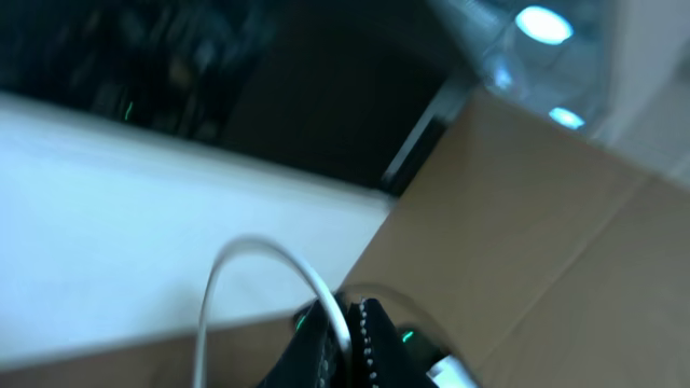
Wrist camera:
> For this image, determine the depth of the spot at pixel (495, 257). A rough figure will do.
about 829 mm
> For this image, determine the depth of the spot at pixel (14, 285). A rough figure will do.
about 442 mm
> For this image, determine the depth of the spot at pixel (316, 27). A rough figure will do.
about 554 mm
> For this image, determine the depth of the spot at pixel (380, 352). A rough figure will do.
about 64 mm
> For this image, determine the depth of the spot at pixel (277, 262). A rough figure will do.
about 777 mm
